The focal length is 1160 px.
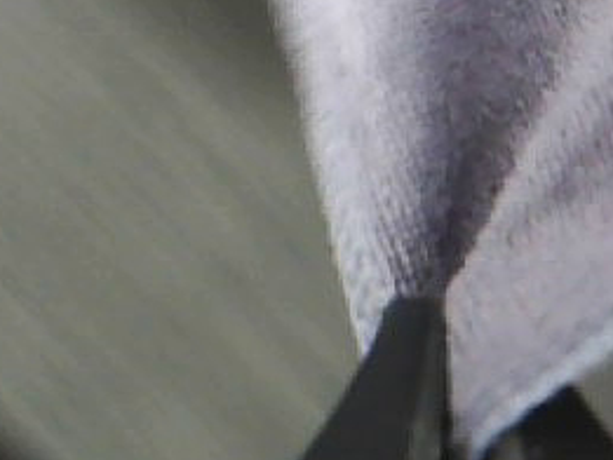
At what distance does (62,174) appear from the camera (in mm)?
237

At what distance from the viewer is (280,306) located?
23.7 cm

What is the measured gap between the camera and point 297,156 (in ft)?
0.743

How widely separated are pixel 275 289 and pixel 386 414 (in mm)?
143

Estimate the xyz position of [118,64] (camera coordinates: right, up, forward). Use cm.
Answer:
(-3.6, 3.2, 22.8)

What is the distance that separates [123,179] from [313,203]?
0.038 meters

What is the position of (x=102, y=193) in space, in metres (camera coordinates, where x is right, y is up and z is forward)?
(-0.040, 0.008, 0.237)

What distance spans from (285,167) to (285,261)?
1.9 centimetres

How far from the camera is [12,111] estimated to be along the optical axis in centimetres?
23.5

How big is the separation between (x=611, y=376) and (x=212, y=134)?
9.1 cm

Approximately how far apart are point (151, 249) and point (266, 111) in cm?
3.7

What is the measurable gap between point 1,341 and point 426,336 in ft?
0.529

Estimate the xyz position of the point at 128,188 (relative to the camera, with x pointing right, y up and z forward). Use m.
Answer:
(-0.035, 0.008, 0.235)

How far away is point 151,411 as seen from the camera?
0.819ft

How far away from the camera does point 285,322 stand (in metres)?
0.238

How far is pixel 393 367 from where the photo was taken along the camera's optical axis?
101 mm

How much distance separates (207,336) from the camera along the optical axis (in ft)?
0.794

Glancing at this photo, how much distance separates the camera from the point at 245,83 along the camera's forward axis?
0.224m
